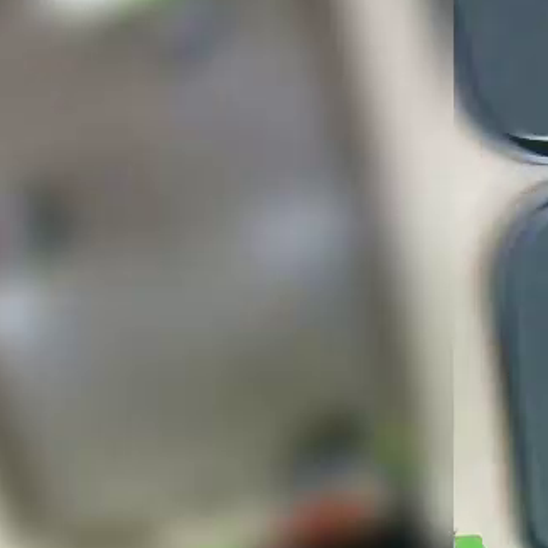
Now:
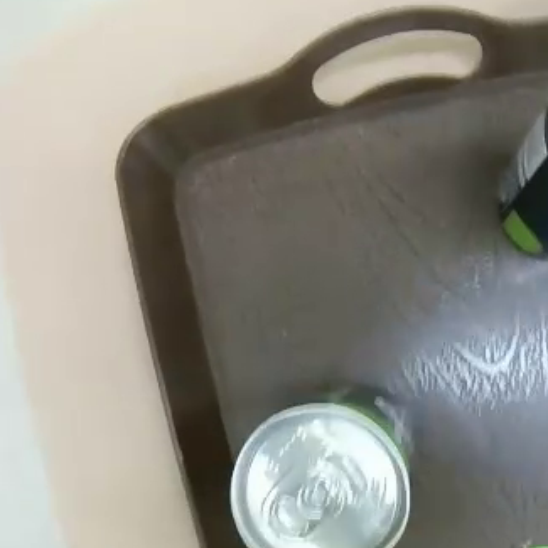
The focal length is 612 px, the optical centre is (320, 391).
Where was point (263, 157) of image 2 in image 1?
out of view
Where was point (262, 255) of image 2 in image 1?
out of view
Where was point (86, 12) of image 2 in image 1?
out of view
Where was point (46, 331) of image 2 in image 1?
out of view
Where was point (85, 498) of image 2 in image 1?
out of view
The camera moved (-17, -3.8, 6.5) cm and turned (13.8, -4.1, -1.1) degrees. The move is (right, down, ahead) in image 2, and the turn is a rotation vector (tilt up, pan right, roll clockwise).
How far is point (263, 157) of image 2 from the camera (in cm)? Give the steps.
Match in image 1: out of view, so can't triangulate
Depth by eye: about 28.8 cm
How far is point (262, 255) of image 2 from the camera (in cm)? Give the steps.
Match in image 1: out of view, so can't triangulate
Depth by eye: about 29.2 cm
